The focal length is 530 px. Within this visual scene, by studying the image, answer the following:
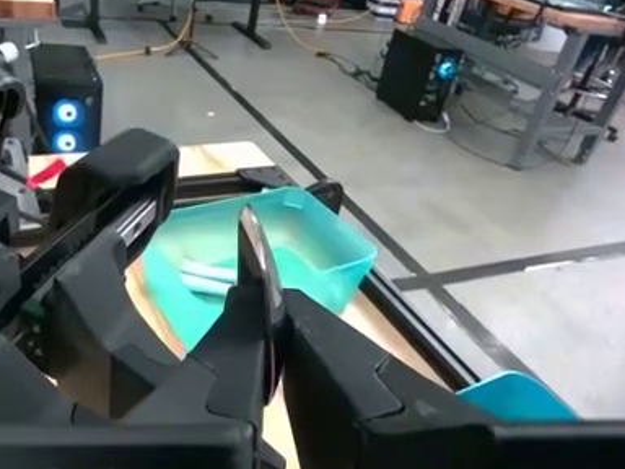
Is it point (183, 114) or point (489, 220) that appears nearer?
point (489, 220)

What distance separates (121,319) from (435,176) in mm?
2921

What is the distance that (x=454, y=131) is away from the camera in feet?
11.79

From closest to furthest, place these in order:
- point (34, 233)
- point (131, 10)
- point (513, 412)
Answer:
point (513, 412), point (34, 233), point (131, 10)

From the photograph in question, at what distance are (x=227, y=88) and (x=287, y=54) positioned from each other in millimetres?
1094

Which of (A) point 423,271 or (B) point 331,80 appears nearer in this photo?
(A) point 423,271

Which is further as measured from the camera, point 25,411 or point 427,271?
point 427,271

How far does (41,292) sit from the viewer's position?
0.14m

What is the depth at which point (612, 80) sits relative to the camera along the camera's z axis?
350.6 cm

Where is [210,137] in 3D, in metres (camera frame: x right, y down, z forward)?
(-0.547, -0.518, 2.777)

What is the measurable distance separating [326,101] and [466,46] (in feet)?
3.01

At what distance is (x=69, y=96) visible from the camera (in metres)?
1.74

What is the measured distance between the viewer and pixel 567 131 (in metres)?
3.52

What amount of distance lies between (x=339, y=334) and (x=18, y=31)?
155.7cm

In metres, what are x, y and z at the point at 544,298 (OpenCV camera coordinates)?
(0.880, 0.246, 2.203)

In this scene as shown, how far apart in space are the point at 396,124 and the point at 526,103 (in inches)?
36.42

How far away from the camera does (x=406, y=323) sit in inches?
19.67

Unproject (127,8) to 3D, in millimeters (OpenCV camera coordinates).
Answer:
(-1601, -1963, 4372)

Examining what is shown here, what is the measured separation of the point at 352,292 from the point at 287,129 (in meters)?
2.69

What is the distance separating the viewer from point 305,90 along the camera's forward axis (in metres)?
3.71

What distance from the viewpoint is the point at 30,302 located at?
0.453 ft

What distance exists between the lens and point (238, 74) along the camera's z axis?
3.74m

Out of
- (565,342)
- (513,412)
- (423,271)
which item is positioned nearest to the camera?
(513,412)
